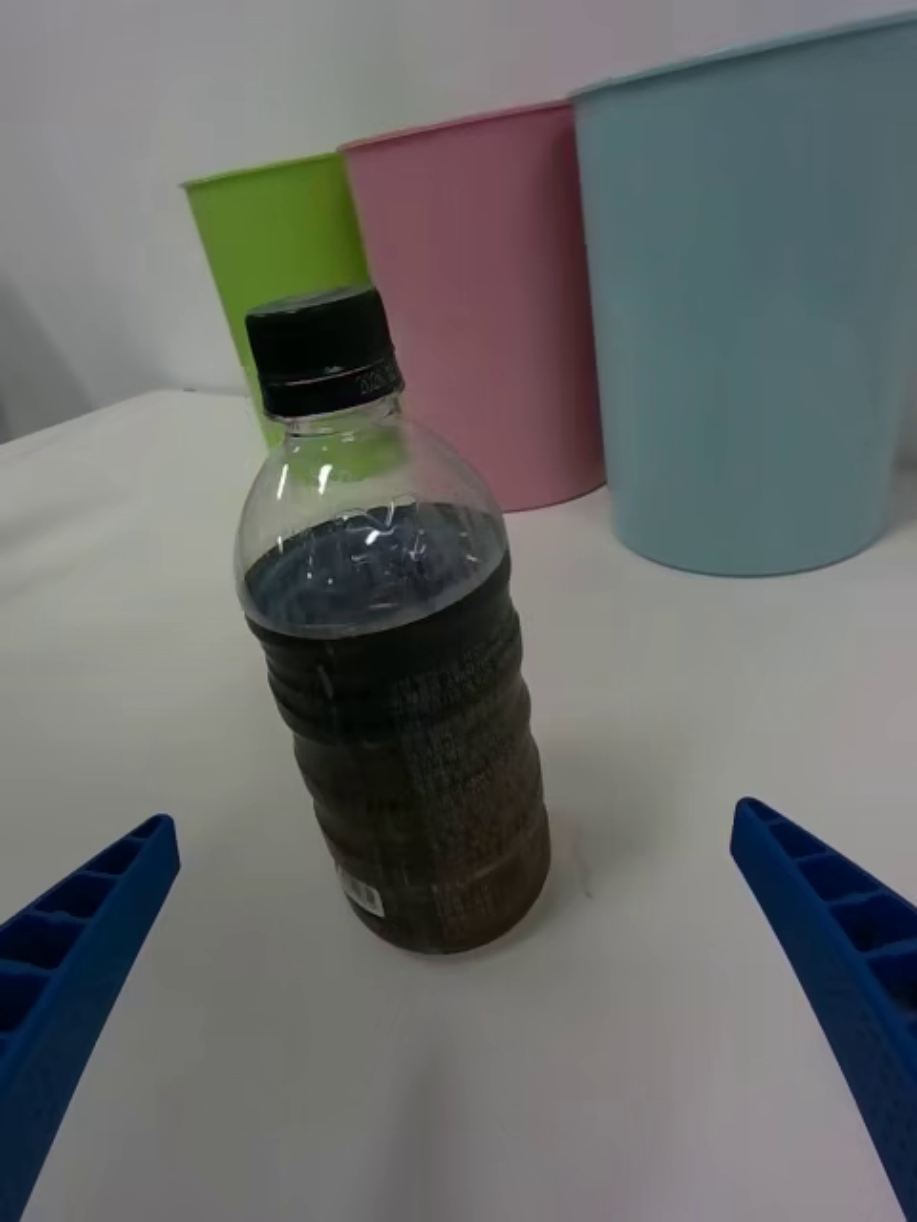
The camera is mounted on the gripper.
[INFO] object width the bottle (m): 0.062
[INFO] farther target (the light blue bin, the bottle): light blue bin
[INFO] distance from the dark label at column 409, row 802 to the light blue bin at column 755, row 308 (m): 0.253
